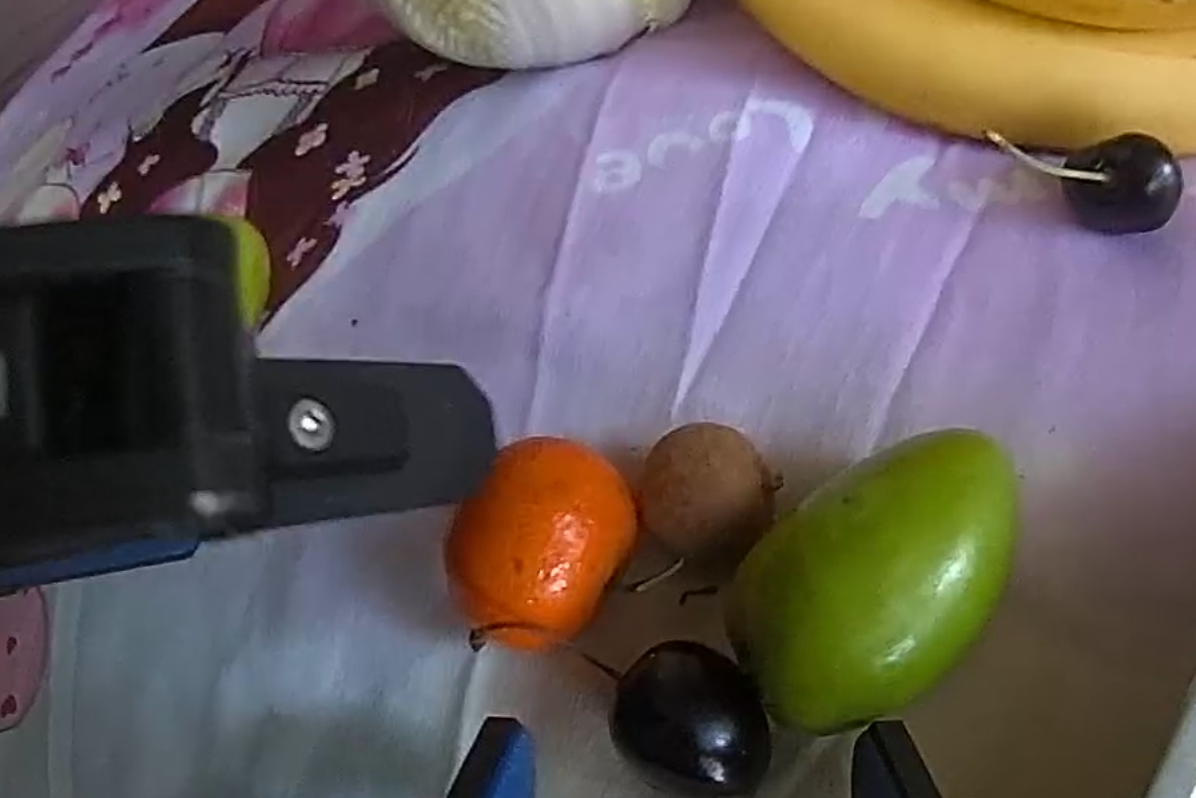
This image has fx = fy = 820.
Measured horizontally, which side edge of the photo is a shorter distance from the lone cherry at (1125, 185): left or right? Right
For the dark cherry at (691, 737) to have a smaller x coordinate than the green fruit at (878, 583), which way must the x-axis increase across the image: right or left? Right
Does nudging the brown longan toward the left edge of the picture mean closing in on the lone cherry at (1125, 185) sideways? No
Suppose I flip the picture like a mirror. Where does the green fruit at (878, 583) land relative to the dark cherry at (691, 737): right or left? Left
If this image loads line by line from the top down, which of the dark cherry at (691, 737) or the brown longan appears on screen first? The brown longan
